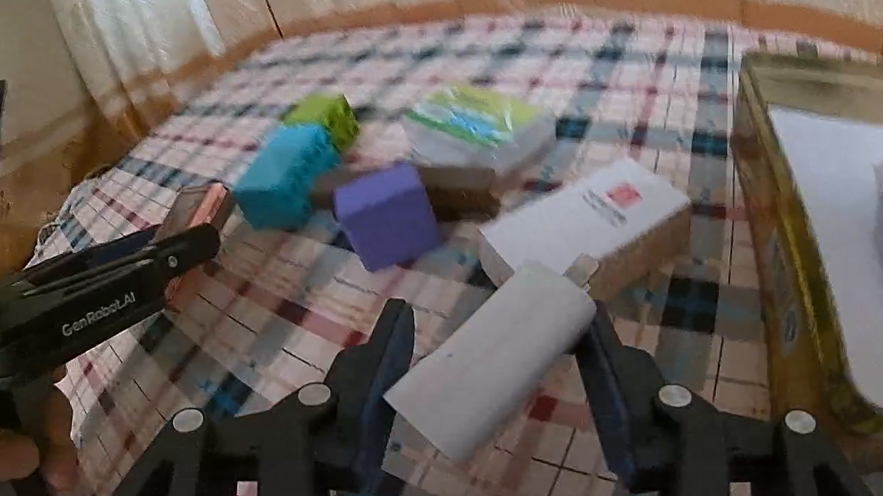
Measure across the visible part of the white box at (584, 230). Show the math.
True size ≈ 4.8 cm
Edges: (563, 186), (614, 293)
Apparent size = √((614 - 563)² + (293 - 186)²) = 119 px
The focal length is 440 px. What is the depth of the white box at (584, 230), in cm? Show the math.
Distance from the camera = focal length · true size / apparent size = 440 · 4.8 / 119 = 17.7 cm
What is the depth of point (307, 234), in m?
0.228
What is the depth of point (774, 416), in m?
0.110
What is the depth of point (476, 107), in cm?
24.3
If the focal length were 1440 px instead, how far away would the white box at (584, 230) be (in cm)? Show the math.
Distance from the camera = focal length · true size / apparent size = 1440 · 4.8 / 119 = 58.1 cm
